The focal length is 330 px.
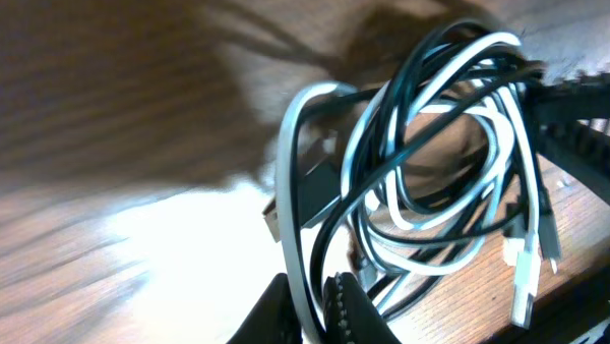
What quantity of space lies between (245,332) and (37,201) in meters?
0.07

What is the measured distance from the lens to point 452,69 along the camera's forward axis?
0.357 feet

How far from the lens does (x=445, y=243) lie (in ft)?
0.44

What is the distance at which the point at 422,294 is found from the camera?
0.17 metres

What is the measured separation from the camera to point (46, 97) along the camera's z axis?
8.4cm

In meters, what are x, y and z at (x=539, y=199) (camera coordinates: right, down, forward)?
(0.103, 0.012, 0.141)

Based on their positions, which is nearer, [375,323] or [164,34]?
[375,323]

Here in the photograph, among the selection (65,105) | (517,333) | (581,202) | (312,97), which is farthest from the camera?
(517,333)

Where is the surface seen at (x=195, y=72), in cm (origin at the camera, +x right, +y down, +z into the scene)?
(-3.1, -2.8, 9.4)

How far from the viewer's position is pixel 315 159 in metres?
0.12

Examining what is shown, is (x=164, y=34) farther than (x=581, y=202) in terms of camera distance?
No

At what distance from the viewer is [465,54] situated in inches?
4.34

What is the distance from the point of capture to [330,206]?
0.389 ft

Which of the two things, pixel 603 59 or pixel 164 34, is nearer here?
pixel 164 34

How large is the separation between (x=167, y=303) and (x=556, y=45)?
0.20 metres

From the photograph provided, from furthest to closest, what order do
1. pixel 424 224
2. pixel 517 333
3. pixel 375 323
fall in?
pixel 517 333 → pixel 424 224 → pixel 375 323

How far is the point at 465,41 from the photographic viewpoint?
116 mm

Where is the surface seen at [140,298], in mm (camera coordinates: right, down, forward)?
(-59, 46, 120)

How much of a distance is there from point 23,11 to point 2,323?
9.4 centimetres

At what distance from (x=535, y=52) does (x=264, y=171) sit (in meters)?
0.13

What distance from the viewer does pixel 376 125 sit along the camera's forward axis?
0.344 ft

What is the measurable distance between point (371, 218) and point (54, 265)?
11.3 cm

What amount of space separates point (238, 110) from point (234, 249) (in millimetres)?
54
